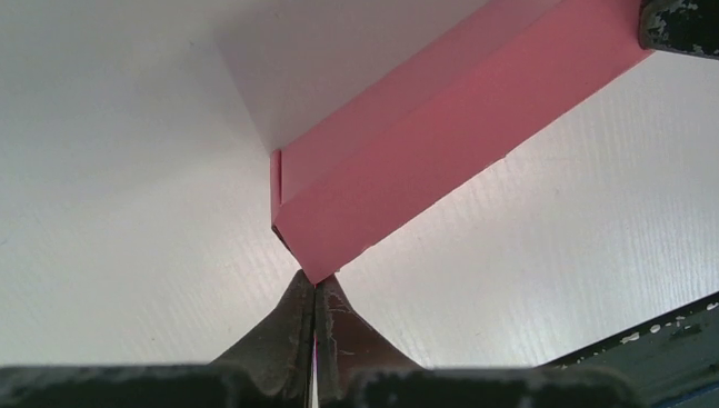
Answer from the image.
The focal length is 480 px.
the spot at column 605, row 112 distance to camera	23 cm
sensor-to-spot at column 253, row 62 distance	20 cm
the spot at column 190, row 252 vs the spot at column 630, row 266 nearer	the spot at column 190, row 252
